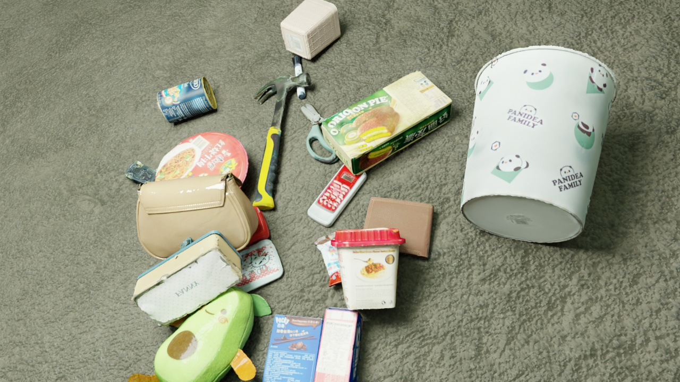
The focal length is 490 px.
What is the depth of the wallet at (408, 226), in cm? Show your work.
Edges: (364, 222), (431, 231)
Actual size across the line of sight ≈ 12.1 cm
Size in pixels = √((431 - 364)² + (231 - 222)²) = 68 px
Distance = focal length × actual size / size in pixels = 490 × 12.1 / 68 = 87.2 cm
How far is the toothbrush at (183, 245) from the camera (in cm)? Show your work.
Edges: (180, 243), (171, 325)
Actual size across the line of sight ≈ 14.2 cm
Size in pixels = √((180 - 171)² + (325 - 243)²) = 82 px
Distance = focal length × actual size / size in pixels = 490 × 14.2 / 82 = 84.9 cm
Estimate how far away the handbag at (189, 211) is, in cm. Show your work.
Edges: (136, 224), (255, 211)
Actual size across the line of sight ≈ 21.1 cm
Size in pixels = √((255 - 136)² + (224 - 211)²) = 120 px
Distance = focal length × actual size / size in pixels = 490 × 21.1 / 120 = 86.2 cm
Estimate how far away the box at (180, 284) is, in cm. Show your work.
Edges: (140, 309), (235, 249)
Actual size across the line of sight ≈ 18.5 cm
Size in pixels = √((235 - 140)² + (309 - 249)²) = 112 px
Distance = focal length × actual size / size in pixels = 490 × 18.5 / 112 = 80.9 cm
